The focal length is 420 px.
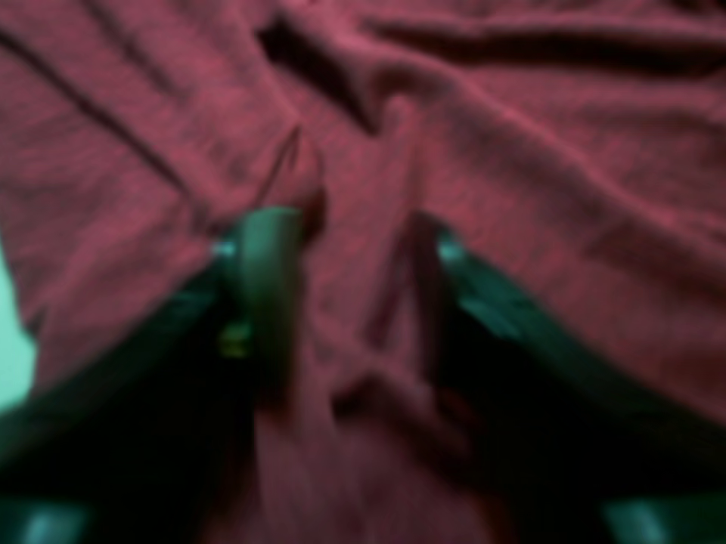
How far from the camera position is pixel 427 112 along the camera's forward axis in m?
0.12

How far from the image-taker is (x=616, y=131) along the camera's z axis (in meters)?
0.12

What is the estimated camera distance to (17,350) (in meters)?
0.12

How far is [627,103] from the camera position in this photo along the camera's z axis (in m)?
0.12

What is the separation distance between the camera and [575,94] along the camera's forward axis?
120 mm

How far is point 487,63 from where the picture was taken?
122mm
